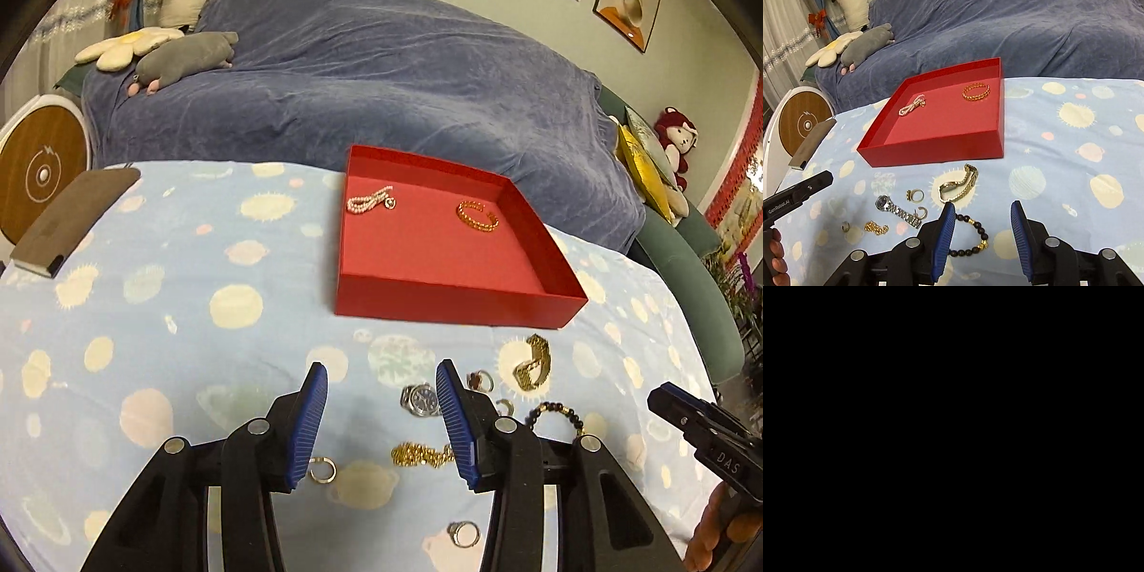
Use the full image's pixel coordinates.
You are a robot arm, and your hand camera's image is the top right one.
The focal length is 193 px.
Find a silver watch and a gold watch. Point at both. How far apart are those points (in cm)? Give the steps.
Silver watch: at (898, 210), depth ≈ 23.6 cm
Gold watch: at (958, 187), depth ≈ 24.5 cm
Offset across the image ≈ 9.0 cm
Depth offset = 24.5 - 23.6 = 0.9 cm
Distance = √(offset across the image² + depth offset²) = √(9.0² + 0.9²) = 9.0 cm
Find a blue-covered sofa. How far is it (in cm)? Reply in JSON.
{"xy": [1013, 15], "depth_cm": 83.0}
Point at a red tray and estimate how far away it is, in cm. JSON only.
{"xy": [935, 150], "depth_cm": 25.7}
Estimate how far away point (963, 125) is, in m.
0.326
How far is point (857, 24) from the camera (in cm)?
119.1
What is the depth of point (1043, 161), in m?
0.244
